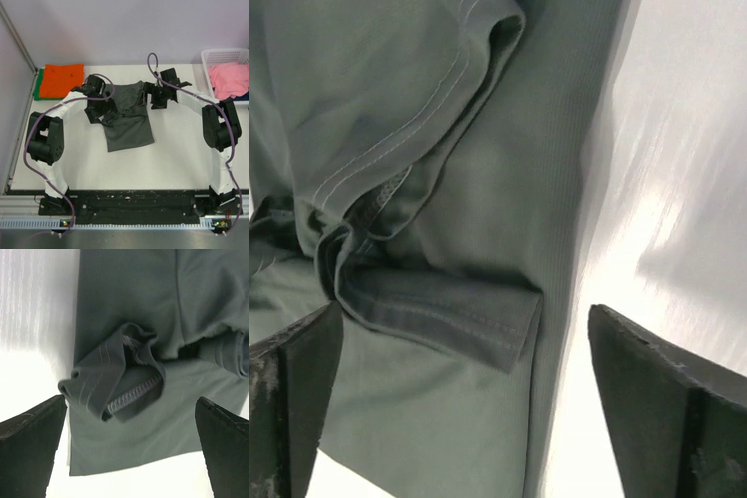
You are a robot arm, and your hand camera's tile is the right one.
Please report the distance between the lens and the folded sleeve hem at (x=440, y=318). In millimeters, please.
195 mm
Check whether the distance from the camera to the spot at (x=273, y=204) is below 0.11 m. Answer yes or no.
no
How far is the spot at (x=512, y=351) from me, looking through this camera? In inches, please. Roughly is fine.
7 in
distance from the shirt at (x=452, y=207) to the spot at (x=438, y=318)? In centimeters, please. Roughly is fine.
5 cm
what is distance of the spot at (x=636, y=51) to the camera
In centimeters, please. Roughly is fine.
15 cm
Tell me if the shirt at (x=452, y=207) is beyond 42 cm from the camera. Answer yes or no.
no
